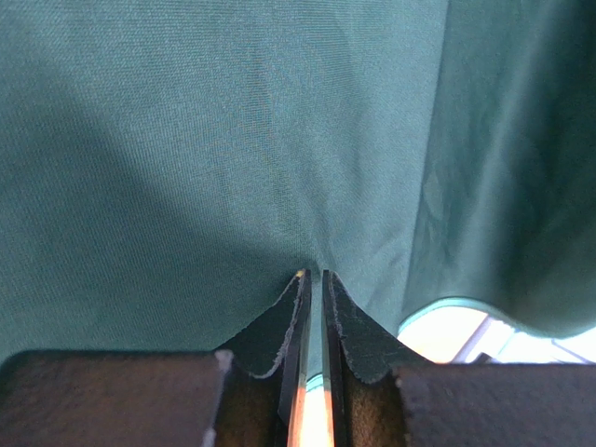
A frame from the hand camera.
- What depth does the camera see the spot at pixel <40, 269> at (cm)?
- roughly 9.0 centimeters
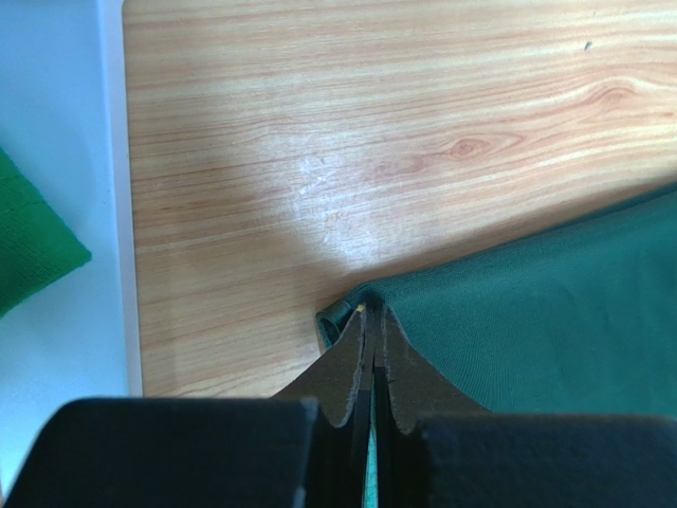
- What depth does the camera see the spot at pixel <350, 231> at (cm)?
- roughly 14.4 centimeters
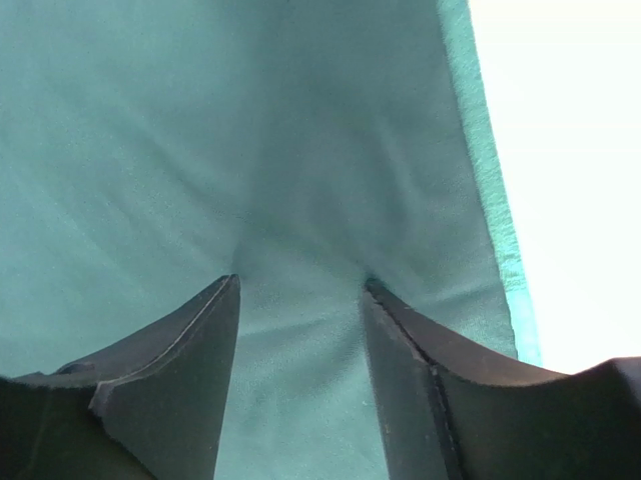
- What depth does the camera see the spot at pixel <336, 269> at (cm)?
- roughly 15.0 centimeters
